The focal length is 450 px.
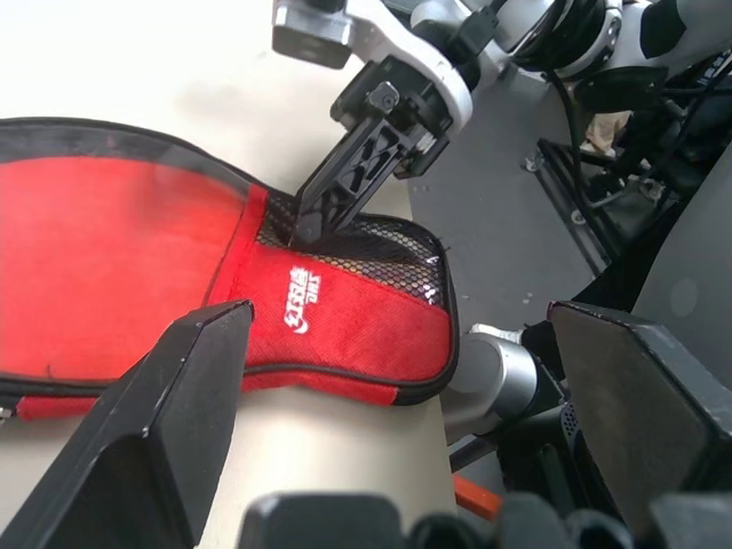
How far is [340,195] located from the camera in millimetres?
229

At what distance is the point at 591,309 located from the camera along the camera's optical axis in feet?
0.303

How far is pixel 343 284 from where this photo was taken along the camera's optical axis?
8.59 inches

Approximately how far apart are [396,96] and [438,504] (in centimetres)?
18.3

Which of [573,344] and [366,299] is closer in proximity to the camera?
[573,344]

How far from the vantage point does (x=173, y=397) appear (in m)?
0.063

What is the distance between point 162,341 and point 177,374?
1.0cm

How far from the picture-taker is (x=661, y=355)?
0.069 metres

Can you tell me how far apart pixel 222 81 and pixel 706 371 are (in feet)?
1.255

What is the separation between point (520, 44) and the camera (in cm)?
26.6

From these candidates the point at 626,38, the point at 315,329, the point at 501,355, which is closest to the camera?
the point at 315,329

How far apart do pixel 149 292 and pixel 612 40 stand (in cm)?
31.6

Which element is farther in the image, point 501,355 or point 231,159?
point 501,355

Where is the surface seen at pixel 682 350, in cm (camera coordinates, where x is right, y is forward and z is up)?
(4.9, 7.0, -1.2)

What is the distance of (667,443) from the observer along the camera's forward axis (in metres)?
0.064

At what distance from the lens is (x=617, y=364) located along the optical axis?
77 mm

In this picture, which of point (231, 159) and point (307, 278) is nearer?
point (307, 278)

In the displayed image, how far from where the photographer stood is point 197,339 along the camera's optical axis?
73mm

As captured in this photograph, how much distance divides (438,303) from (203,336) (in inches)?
6.80

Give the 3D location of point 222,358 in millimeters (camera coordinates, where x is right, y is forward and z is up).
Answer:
(-27, 84, -15)

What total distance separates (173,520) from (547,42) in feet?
1.044

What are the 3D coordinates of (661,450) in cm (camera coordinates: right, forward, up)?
(4.3, 6.5, -2.5)

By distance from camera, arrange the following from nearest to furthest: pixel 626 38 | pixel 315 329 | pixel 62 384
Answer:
pixel 62 384 < pixel 315 329 < pixel 626 38
